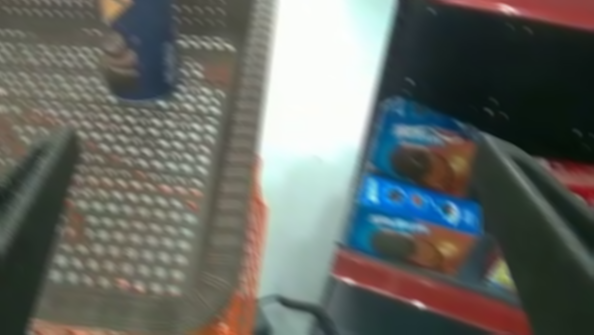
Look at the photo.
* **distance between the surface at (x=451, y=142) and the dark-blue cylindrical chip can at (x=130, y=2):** 41.0 centimetres
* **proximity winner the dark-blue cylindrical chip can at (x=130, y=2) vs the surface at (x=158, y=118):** The dark-blue cylindrical chip can at (x=130, y=2)
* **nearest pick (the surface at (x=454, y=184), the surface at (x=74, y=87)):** The surface at (x=74, y=87)
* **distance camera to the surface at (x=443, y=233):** 53.5 centimetres
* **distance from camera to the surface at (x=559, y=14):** 32.0 centimetres
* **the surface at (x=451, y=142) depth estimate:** 61.1 centimetres
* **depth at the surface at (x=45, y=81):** 42.8 centimetres
